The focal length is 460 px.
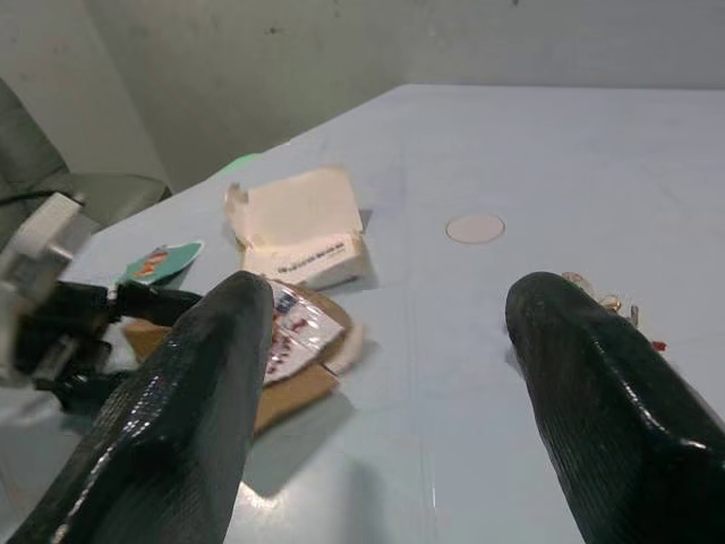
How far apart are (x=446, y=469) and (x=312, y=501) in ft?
0.227

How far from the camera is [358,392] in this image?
0.277 meters

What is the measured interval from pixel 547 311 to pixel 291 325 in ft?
0.760

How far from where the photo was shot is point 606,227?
0.359 meters

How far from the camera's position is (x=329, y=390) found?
0.280 m

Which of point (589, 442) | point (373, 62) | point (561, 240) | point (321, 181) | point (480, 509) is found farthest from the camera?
point (373, 62)

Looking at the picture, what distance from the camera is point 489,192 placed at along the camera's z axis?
44.1cm

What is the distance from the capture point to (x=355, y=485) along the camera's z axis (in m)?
0.230

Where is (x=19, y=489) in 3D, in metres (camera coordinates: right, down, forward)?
(-0.199, 0.131, 0.273)

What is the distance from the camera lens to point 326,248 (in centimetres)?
38.9

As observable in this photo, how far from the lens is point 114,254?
503 millimetres

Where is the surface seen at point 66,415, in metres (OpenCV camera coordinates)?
(-0.198, 0.100, 0.313)

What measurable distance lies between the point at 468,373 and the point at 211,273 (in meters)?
0.258

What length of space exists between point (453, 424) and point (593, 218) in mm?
229

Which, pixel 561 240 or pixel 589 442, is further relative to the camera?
pixel 561 240

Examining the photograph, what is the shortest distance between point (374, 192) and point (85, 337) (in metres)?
0.309

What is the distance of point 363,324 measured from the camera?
323 mm

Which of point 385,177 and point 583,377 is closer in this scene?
point 583,377

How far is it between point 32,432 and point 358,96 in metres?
0.804

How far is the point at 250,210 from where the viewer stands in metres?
0.445

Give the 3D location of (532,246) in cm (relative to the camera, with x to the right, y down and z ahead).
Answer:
(13.9, -1.7, 35.6)

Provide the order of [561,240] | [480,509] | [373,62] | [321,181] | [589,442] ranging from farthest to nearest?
[373,62]
[321,181]
[561,240]
[480,509]
[589,442]

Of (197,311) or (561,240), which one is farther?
(561,240)
